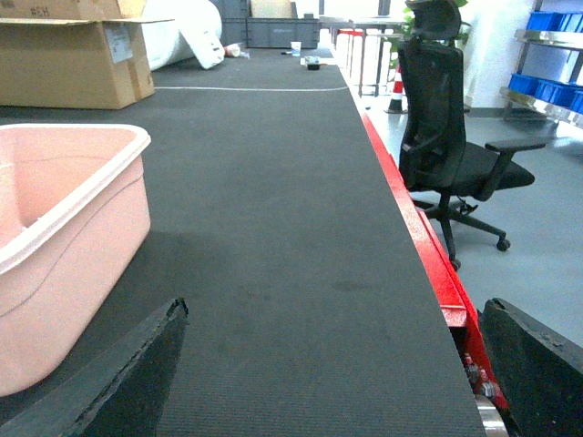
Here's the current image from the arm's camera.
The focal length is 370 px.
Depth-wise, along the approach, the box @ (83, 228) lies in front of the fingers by 9 in.
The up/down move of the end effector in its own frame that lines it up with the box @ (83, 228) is 4 in down.
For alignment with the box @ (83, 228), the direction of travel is left.
